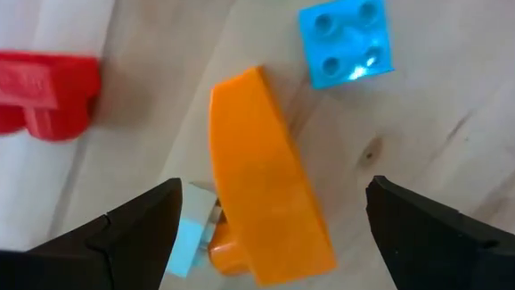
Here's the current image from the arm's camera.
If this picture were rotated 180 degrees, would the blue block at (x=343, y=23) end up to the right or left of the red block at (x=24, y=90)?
left
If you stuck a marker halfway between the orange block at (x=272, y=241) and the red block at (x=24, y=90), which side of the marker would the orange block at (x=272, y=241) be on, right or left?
right
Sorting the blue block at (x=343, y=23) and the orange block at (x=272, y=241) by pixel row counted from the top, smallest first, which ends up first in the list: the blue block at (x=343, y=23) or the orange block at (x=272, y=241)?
the blue block
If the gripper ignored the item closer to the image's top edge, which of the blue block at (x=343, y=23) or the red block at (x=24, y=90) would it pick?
the red block
